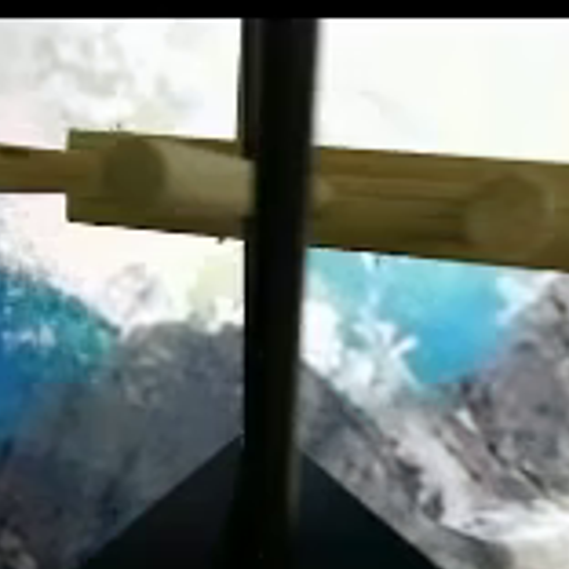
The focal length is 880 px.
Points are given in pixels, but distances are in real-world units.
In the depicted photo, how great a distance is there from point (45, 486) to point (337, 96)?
0.120 m

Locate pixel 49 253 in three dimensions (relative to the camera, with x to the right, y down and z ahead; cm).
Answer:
(-5.7, -0.8, 21.1)

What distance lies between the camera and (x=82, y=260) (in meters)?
0.209

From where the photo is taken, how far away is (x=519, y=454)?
0.625 ft

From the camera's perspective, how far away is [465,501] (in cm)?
19.5

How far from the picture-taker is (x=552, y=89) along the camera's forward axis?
179mm

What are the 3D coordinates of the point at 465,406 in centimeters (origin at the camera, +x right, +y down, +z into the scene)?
(3.9, 2.7, 19.2)

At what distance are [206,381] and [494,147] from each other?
8.2 centimetres

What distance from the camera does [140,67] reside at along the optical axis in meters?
0.204

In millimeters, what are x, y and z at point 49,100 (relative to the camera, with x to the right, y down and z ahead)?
(-57, -44, 211)

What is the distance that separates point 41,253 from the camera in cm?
21.1

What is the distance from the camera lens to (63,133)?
0.689ft

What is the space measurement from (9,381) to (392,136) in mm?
112

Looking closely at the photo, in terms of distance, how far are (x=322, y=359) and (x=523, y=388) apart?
44 mm

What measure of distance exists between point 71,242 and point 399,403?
0.086 m

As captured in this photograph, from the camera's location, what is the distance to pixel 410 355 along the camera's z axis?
0.194m

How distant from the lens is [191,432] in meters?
0.207
